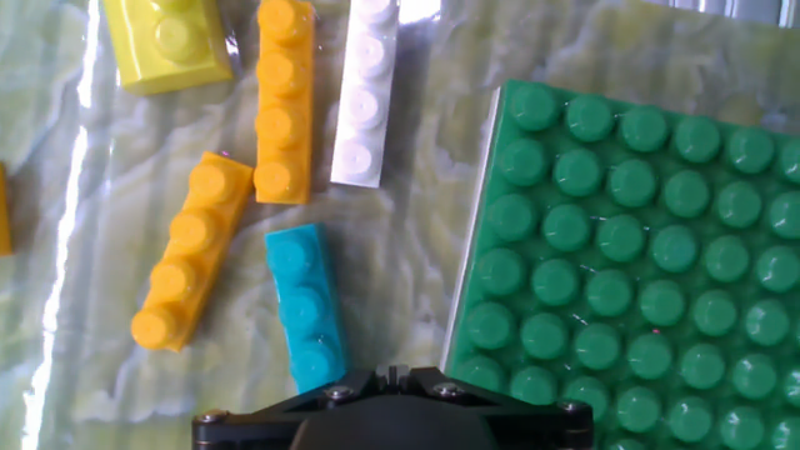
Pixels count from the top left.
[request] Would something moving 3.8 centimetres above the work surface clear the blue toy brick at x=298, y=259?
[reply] No.
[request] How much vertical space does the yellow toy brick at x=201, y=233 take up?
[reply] 4.0 centimetres.
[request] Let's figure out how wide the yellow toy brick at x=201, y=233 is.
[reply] 3.3 centimetres.
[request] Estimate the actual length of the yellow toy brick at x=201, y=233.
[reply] 12.3 centimetres.
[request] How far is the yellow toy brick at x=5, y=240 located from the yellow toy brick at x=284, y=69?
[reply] 21.4 centimetres.
